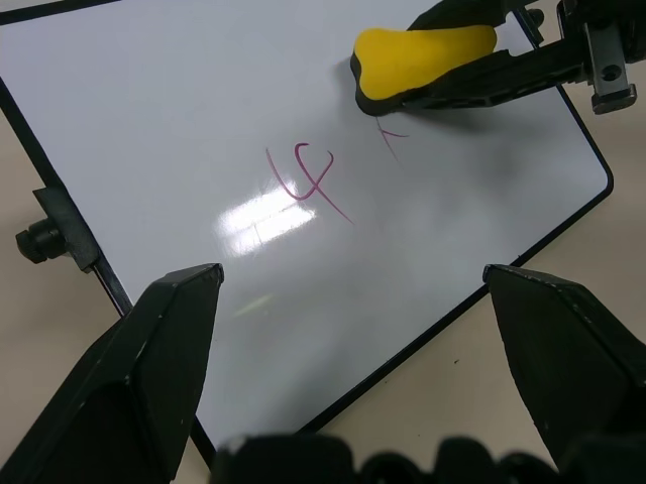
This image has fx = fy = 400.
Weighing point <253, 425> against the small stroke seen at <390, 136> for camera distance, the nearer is point <253, 425>.
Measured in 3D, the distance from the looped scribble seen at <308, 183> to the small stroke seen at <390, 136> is 5 cm.
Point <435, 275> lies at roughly 20 cm from the camera.
